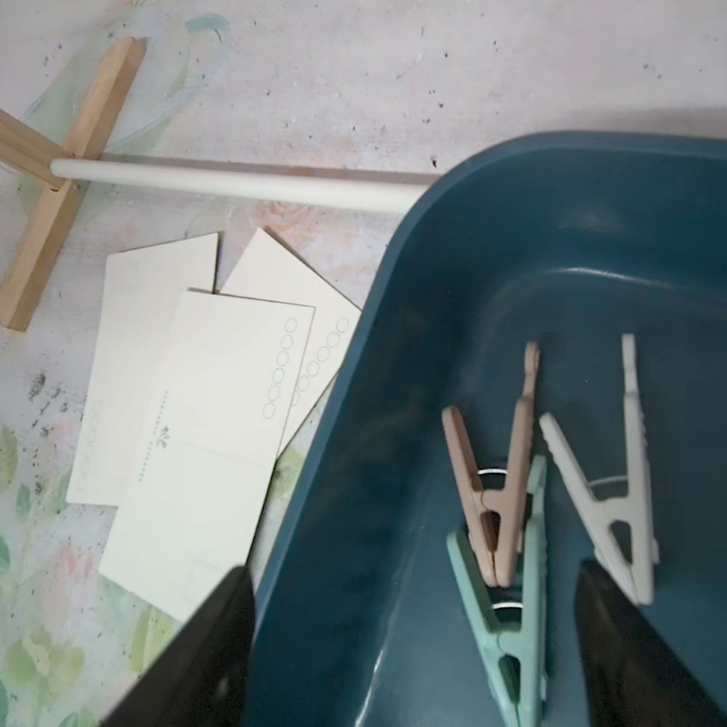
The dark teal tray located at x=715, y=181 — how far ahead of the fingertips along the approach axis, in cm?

7.1 centimeters

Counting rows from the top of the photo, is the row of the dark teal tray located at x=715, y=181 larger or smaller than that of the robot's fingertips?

Smaller

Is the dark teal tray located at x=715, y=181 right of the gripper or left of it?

Right

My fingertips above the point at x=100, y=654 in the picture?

Yes

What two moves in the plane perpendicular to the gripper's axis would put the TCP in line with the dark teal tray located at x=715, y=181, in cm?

8.0 centimeters to the right, 5.4 centimeters up

